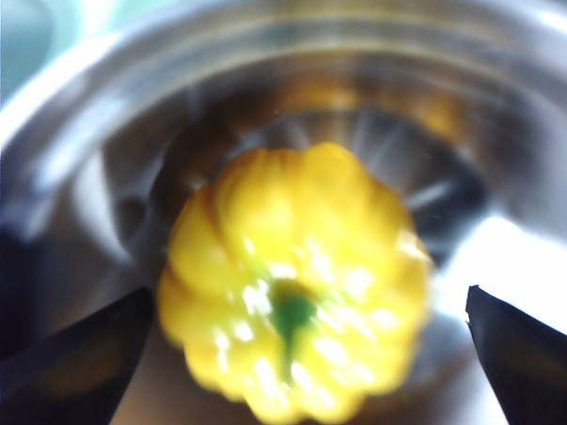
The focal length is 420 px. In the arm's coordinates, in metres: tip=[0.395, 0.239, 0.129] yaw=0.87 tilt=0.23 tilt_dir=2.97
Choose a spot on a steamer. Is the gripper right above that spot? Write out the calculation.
Steamer: at (283, 13)
Spot straight below the gripper: (311, 300)
Gap right in the image ≈ -0.016 m
Gap up in the image ≈ 0.089 m
Image right, in the arm's axes = (cos(yaw), sin(yaw)) = (cos(0.87), sin(0.87)) = (0.645, 0.764)
Image up, in the arm's axes = (-sin(yaw), cos(yaw)) = (-0.764, 0.645)
Move = gap right * image right + gap up * image up = -0.016 * (0.645, 0.764) + 0.089 * (-0.764, 0.645) = (-0.078, 0.045) m
Target = tip + move = (0.395, 0.239) + (-0.078, 0.045) = (0.317, 0.284) m
Length of the move = sqrt((-0.078)^2 + 0.045^2) = 0.090 m
Lined up (within 0.02 m)? 0.090 >= 0.02, so no
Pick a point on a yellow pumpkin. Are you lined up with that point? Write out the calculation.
Yellow pumpkin: at (296, 275)
Spot straight below the gripper: (311, 300)
Gap right in the image ≈ -0.004 m
Gap up in the image ≈ 0.010 m
Image right, in the arm's axes = (cos(yaw), sin(yaw)) = (cos(0.87), sin(0.87)) = (0.645, 0.764)
Image up, in the arm's axes = (-sin(yaw), cos(yaw)) = (-0.764, 0.645)
Move = gap right * image right + gap up * image up = -0.004 * (0.645, 0.764) + 0.010 * (-0.764, 0.645) = (-0.010, 0.003) m
Target = tip + move = (0.395, 0.239) + (-0.010, 0.003) = (0.385, 0.242) m
Length of the move = sqrt((-0.010)^2 + 0.003^2) = 0.010 m
Lined up (within 0.02 m)? 0.010 < 0.02, so yes
